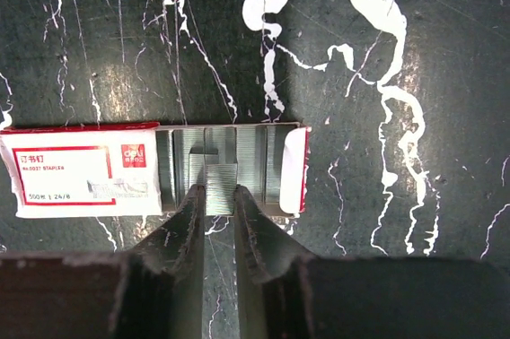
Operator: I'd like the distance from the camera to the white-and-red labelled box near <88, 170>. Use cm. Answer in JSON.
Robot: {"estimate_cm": 14.9}
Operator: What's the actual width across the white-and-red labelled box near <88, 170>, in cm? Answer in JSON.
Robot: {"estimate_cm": 3.9}
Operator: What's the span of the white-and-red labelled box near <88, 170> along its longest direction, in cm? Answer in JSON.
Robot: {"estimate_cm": 6.5}
